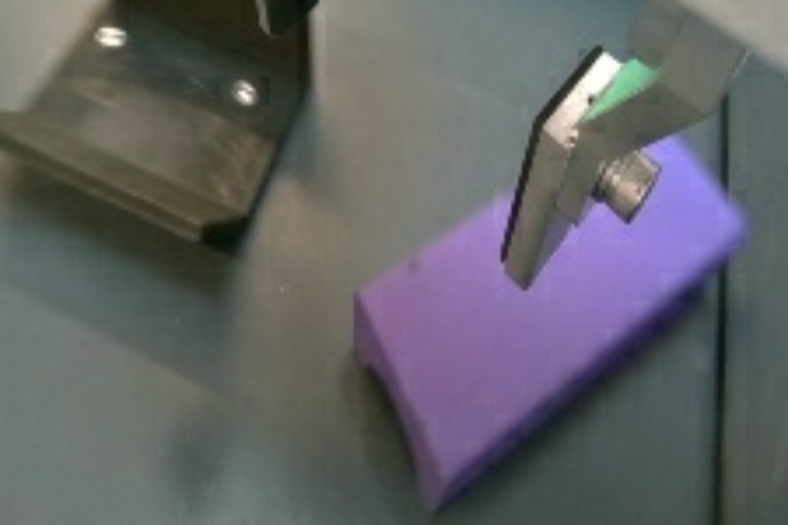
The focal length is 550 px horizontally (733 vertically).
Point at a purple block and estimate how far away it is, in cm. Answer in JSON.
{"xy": [471, 362], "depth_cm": 18.6}
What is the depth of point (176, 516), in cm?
19.3
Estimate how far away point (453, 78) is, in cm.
29.3
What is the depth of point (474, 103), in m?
0.29
